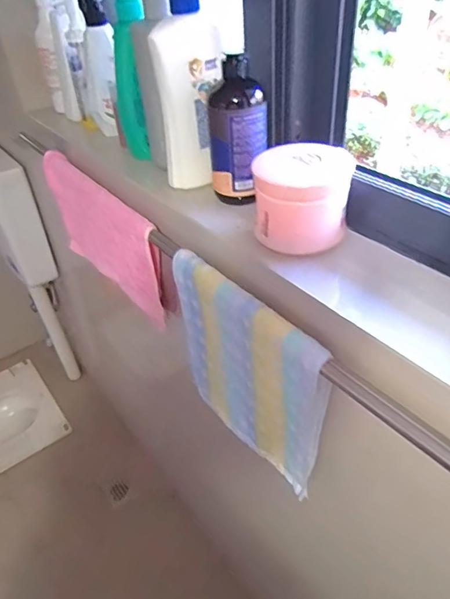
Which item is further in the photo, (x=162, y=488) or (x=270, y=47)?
(x=162, y=488)

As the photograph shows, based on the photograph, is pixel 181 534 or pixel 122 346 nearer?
pixel 181 534

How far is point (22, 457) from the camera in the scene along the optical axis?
1543 millimetres

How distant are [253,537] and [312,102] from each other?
1.144 meters

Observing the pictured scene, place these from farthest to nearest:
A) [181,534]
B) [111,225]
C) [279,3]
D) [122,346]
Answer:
[122,346] → [181,534] → [111,225] → [279,3]

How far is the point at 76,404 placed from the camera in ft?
5.562

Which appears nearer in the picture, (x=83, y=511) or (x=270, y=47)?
(x=270, y=47)

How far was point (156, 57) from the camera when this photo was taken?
0.542m

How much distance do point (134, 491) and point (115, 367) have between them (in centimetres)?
47.0

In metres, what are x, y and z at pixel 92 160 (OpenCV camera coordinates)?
(-0.246, -0.258, 0.867)

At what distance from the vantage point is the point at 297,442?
523 mm

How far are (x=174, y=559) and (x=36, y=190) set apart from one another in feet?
3.496

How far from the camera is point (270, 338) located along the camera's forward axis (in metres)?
0.480

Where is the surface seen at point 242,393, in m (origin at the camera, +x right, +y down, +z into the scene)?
(0.022, 0.117, 0.577)

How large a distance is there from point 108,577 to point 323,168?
127.6cm

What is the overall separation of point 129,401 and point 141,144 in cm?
109.1

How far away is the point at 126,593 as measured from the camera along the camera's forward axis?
1251mm

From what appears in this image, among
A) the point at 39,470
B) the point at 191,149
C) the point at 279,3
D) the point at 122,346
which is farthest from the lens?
the point at 122,346

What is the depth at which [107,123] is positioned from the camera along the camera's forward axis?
2.607ft

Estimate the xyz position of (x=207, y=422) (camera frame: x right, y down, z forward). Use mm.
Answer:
(-55, 381, 1452)

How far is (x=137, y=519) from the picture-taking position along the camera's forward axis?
1.363m

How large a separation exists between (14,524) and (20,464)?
0.208 metres

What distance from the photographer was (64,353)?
69.86 inches
